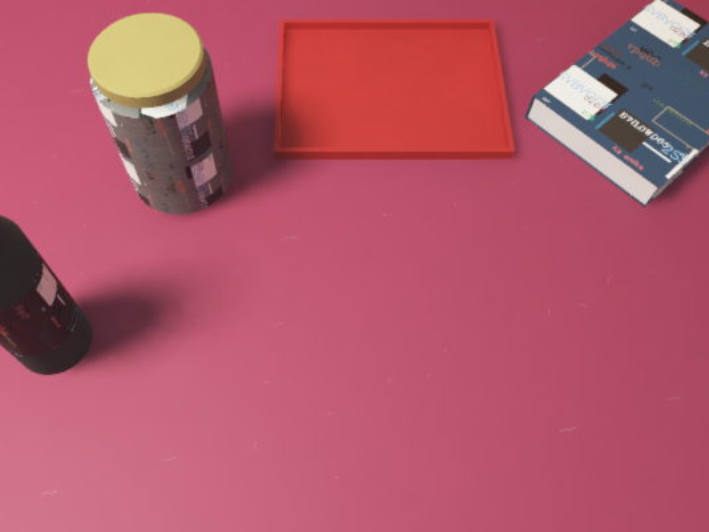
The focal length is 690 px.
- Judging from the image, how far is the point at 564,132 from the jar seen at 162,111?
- Around 36.5 centimetres.
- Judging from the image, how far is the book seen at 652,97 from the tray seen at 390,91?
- Around 24.1 centimetres.
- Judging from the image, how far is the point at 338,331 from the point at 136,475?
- Around 18.6 centimetres.
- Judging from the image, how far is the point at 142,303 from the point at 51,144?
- Around 19.6 centimetres.
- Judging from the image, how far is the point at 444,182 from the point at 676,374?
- Around 24.7 centimetres.
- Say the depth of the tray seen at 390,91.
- Around 67.2 centimetres.
